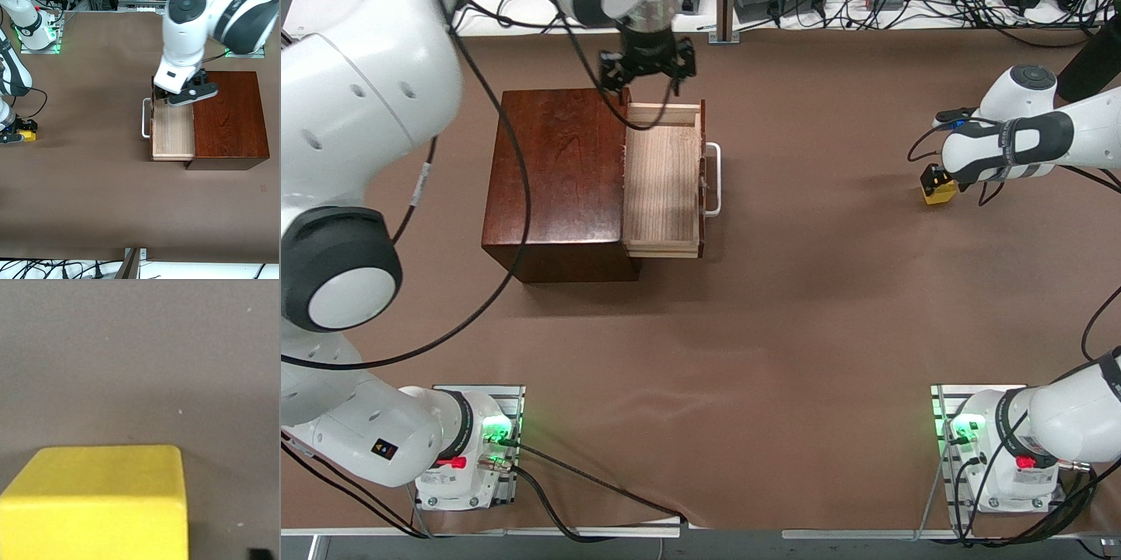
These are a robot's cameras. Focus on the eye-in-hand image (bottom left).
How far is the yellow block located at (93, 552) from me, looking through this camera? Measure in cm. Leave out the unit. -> 12.7
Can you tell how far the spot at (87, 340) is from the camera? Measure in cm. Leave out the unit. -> 16.4
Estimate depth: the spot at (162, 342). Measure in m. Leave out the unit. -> 0.163
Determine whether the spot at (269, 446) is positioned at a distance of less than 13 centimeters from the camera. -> No
